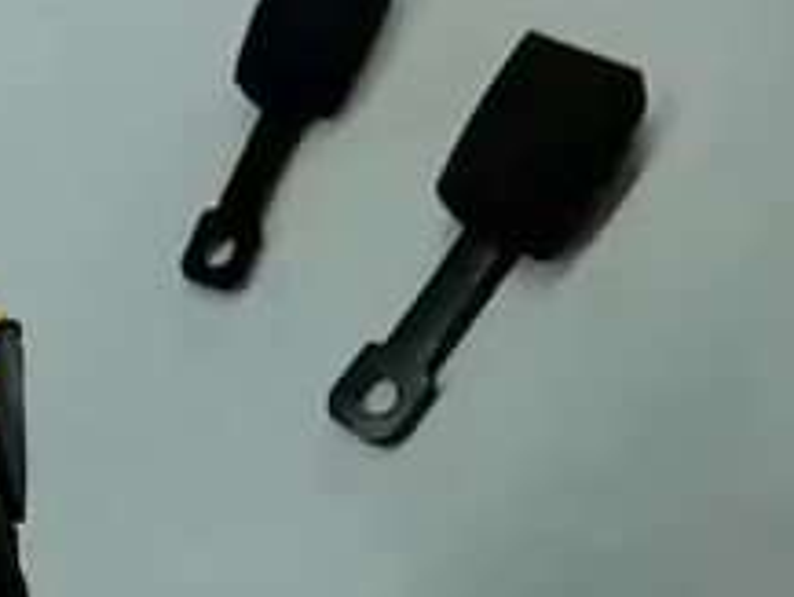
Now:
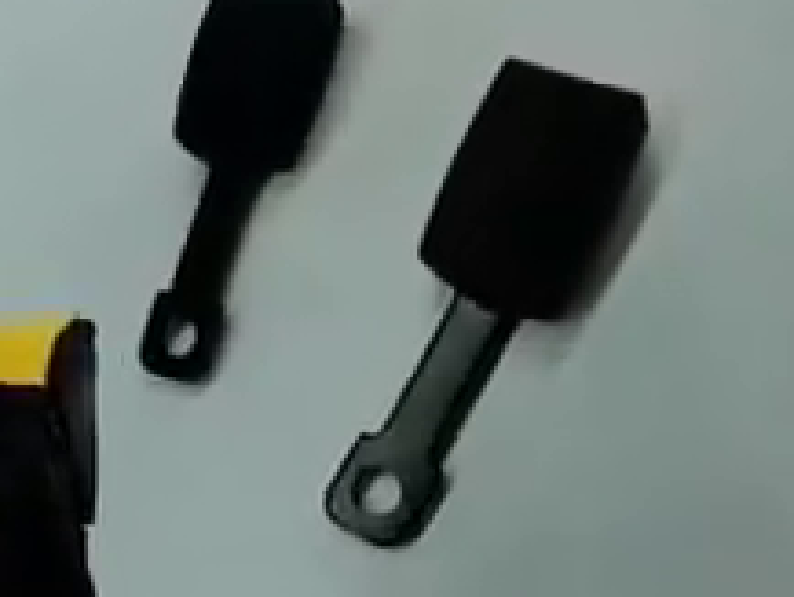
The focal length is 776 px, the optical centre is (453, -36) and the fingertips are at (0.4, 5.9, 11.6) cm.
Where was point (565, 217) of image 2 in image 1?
[566, 171]
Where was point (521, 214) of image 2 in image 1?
[527, 165]
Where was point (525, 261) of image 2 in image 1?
[527, 206]
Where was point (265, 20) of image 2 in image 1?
out of view
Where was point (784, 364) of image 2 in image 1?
[756, 314]
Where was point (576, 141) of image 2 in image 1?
[581, 106]
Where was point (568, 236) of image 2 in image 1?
[569, 187]
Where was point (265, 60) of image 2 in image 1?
[320, 20]
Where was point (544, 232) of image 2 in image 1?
[546, 182]
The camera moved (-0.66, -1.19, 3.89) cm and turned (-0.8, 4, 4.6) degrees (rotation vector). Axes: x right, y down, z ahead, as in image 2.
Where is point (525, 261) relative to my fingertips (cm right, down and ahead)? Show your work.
In image 1: (527, 206)
Lens distortion: too large to triangulate
Estimated depth ~ 20.6 cm
Right of the camera ~ 2.0 cm
Down from the camera ~ 8.3 cm
Offset = (right, down, depth) - fingertips = (2.0, 8.3, 20.6) - (0.4, 5.9, 11.6) = (1.6, 2.4, 9.0) cm
Between the fingers? no
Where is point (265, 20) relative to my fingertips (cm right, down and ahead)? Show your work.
In image 1: out of view, so can't triangulate
Estimated depth ~ 28.1 cm
Right of the camera ~ -7.0 cm
Down from the camera ~ 2.1 cm
Offset = (right, down, depth) - fingertips = (-7.0, 2.1, 28.1) - (0.4, 5.9, 11.6) = (-7.4, -3.8, 16.5) cm
Between the fingers? no
